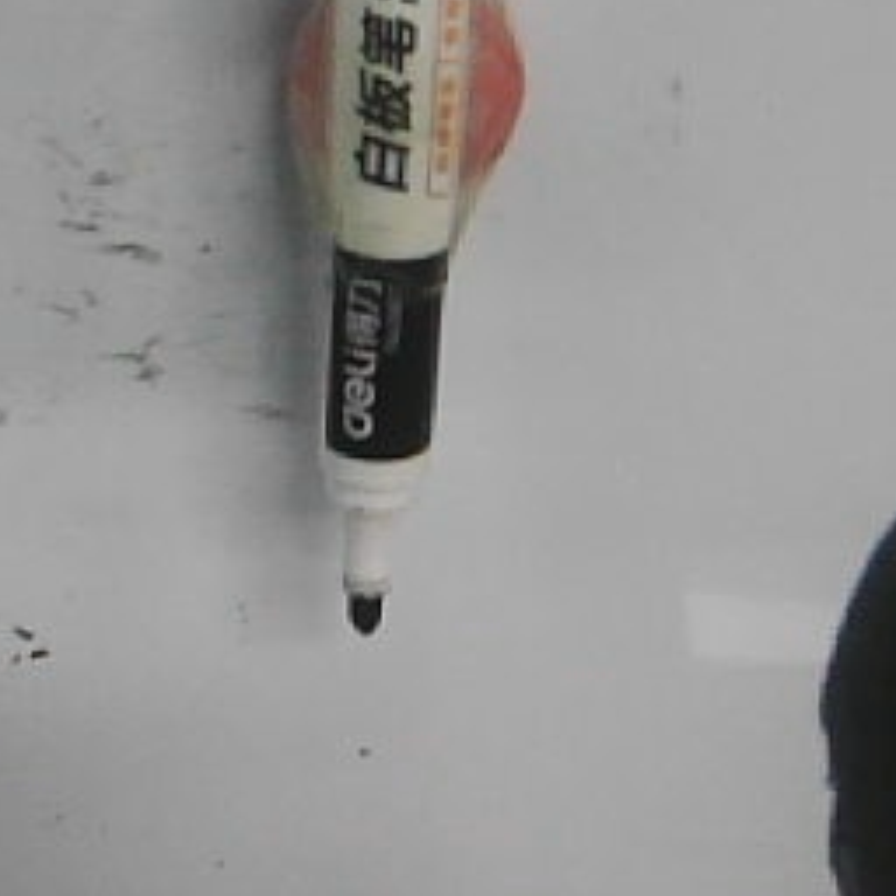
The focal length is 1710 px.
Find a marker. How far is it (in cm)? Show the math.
Location: (411, 68)
Opposite edges: (292, 96), (519, 96)
Size in the image = 519 − 292 = 227 px
Actual size ≈ 2.8 cm
Distance = focal length × actual size / size in the image = 1710 × 2.8 / 227 = 21.1 cm
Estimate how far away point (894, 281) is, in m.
0.238
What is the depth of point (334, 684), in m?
0.263
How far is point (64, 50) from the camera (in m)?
0.219
